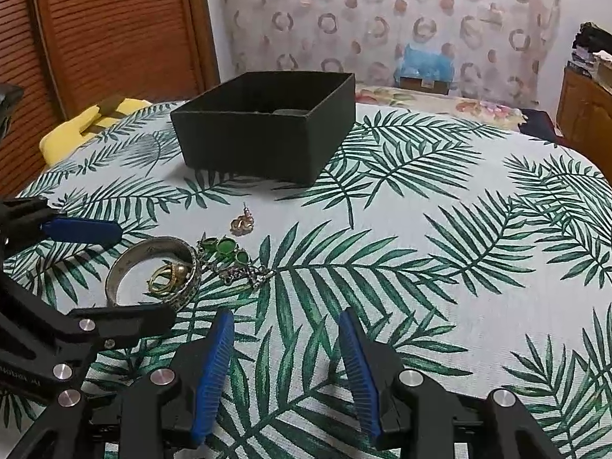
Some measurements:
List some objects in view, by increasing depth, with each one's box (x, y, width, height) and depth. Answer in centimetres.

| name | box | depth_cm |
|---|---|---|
| gold ring | [147, 260, 42, 36] | 18.5 |
| green gemstone jewelry | [197, 235, 76, 54] | 19.1 |
| black box | [171, 71, 185, 115] | 21.0 |
| yellow chair | [39, 95, 112, 72] | 55.3 |
| blue plastic bag | [394, 45, 60, 40] | 168.2 |

